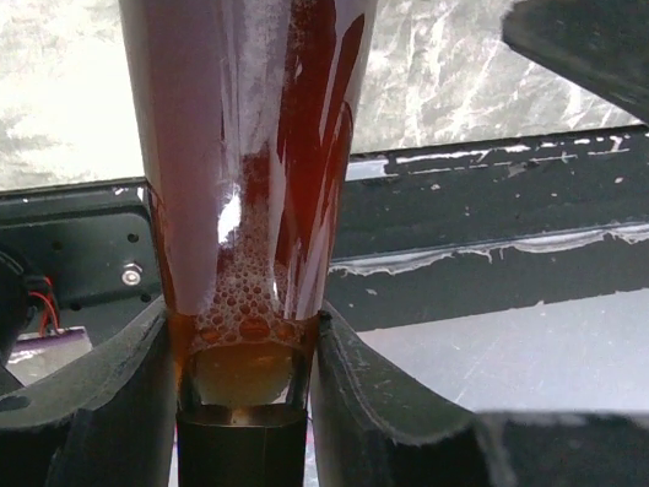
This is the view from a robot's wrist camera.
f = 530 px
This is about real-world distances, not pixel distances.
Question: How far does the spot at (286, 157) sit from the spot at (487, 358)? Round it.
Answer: 0.32 meters.

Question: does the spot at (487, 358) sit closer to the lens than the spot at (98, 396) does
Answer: No.

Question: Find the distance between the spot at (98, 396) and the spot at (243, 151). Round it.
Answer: 0.06 meters.

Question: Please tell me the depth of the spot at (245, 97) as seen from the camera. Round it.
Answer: 0.11 meters.

